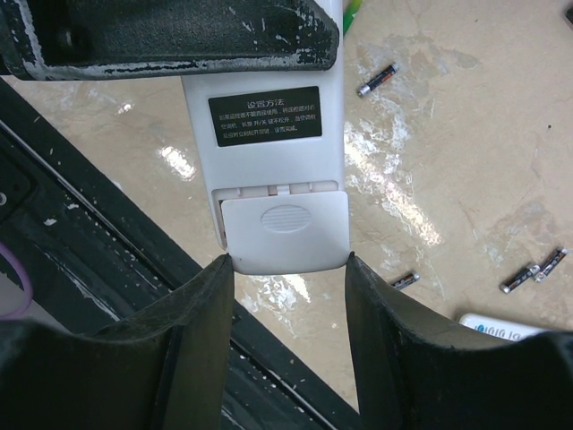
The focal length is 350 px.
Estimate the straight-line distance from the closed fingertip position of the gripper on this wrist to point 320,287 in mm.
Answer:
229

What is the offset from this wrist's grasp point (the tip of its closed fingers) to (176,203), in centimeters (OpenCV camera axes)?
(-11.7, -3.5, 20.7)

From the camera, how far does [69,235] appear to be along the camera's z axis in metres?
0.358

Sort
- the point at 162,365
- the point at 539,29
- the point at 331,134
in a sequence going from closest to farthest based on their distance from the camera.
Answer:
the point at 162,365
the point at 331,134
the point at 539,29

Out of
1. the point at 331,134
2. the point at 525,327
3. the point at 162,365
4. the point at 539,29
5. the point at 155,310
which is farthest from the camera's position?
the point at 525,327

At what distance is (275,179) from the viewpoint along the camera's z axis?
5.14 inches

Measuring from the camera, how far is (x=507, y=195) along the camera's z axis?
353 mm

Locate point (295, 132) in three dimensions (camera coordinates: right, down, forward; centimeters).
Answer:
(0.1, -3.0, 12.1)

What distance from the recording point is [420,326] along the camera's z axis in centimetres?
7.4

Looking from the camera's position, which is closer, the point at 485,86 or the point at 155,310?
the point at 155,310

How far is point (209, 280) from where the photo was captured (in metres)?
0.111

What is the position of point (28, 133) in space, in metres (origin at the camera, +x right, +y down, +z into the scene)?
(-0.265, -0.087, 0.347)

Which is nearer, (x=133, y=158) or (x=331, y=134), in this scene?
(x=331, y=134)

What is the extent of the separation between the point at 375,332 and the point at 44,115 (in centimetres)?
39.1

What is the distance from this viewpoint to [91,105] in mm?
341

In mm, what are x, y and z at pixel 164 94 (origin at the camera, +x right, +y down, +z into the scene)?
(-125, -122, 339)

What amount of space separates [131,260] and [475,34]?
406mm

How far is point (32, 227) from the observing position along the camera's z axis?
356 mm

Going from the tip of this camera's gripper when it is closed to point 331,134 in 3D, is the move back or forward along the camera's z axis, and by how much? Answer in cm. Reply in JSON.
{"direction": "back", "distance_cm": 2.7}

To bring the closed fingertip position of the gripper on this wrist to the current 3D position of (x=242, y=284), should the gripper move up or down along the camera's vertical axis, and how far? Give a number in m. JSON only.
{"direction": "down", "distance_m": 0.049}

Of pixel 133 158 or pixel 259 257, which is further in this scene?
pixel 133 158

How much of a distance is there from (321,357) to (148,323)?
1.109 feet

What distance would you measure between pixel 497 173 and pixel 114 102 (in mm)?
385

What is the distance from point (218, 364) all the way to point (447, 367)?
7.8cm

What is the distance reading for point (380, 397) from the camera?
0.084 m

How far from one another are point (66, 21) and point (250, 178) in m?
0.069

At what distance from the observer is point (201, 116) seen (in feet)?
0.387
